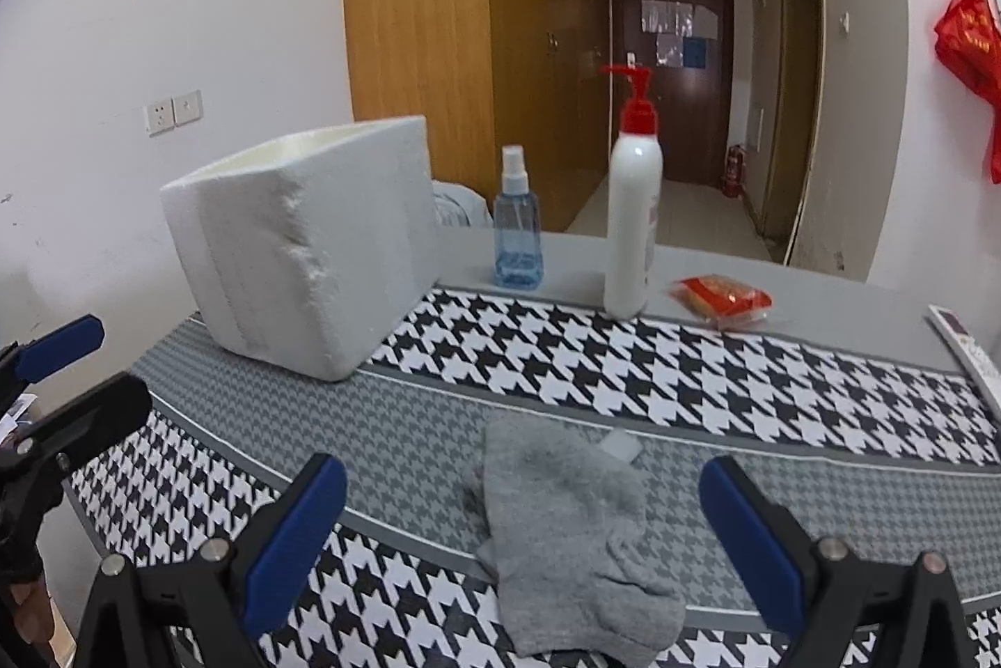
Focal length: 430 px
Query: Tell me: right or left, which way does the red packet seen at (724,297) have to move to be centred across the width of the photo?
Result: left
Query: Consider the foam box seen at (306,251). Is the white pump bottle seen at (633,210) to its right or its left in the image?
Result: right
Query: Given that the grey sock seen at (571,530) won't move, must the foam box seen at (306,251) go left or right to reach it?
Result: right
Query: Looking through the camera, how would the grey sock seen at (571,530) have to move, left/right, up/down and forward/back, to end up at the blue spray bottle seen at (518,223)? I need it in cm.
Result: 2.6 centimetres to the left, then 18.8 centimetres up, then 18.0 centimetres forward
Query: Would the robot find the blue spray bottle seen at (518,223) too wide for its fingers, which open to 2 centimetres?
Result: yes
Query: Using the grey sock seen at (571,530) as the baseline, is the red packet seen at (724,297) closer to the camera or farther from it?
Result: farther
